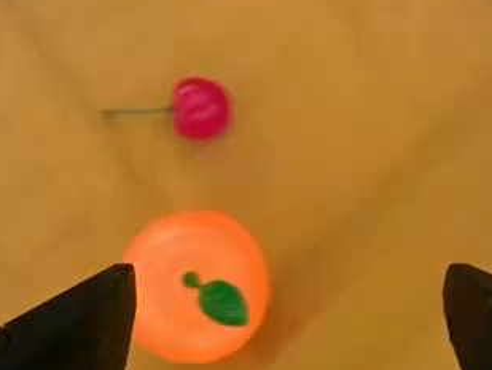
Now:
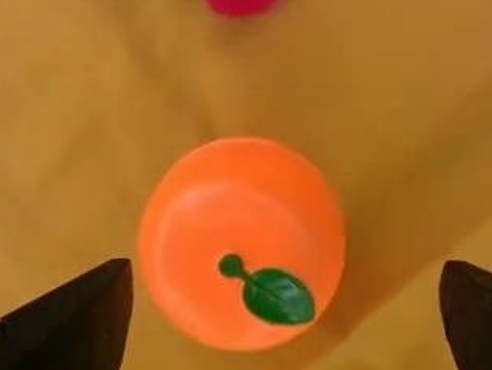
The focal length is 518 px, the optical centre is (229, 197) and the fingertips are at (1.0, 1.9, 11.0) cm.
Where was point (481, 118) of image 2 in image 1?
[361, 211]
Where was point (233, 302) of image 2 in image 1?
[191, 306]
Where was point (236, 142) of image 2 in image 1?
[193, 210]
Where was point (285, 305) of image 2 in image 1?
[230, 309]
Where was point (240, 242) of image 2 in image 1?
[197, 263]
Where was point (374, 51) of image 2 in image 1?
[289, 166]
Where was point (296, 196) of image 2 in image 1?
[237, 238]
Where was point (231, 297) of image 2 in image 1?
[190, 303]
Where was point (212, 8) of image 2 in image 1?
[177, 131]
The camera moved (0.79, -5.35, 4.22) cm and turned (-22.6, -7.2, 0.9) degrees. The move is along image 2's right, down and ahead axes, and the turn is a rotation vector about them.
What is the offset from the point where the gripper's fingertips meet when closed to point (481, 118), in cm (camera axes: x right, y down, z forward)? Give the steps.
Same point in image 1: (361, 211)
Lens distortion: small
With the camera's turn undone = (361, 211) rotated by (22.6, 7.2, -0.9) degrees = (445, -10)
Shift in y = -10 - 118 = -128 px
Pixels from centre = -10 - 197 = -207 px
Depth = (focal length * move down - pixels from centre * move ahead) / shift = (518 * (-5.35) - (-207) * 4.22) / (-128) = (-2771.3 - (-873.54)) / (-128) = -1897.76 / (-128) = 14.8 cm
Right of the camera = (x - centre x) * depth / focal length = (481 - 229) * 14.8 / 518 = 7.2 cm
Down from the camera = (y - centre y) * depth / focal length = (118 - 197) * 14.8 / 518 = -2.3 cm
From the fingertips = (right, down, depth) - fingertips = (7.2, -2.3, 14.8) - (1.0, 1.9, 11.0) = (6.2, -4.2, 3.8) cm
Would the fingertips close on that exact spot? no
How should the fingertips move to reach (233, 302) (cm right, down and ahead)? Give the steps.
Same point in image 1: (191, 306)
Lens distortion: small
With the camera's turn undone = (191, 306) rotated by (22.6, 7.2, -0.9) degrees = (257, 99)
Shift in y = 99 - 302 = -203 px
Pixels from centre = 99 - 197 = -98 px
Depth = (focal length * move down - pixels from centre * move ahead) / shift = (518 * (-5.35) - (-98) * 4.22) / (-203) = (-2771.3 - (-413.56)) / (-203) = -2357.74 / (-203) = 11.6 cm
Right of the camera = (x - centre x) * depth / focal length = (233 - 229) * 11.6 / 518 = 0.1 cm
Down from the camera = (y - centre y) * depth / focal length = (302 - 197) * 11.6 / 518 = 2.4 cm
From the fingertips = (right, down, depth) - fingertips = (0.1, 2.4, 11.6) - (1.0, 1.9, 11.0) = (-0.9, 0.5, 0.6) cm
Would the fingertips close on that exact spot? yes
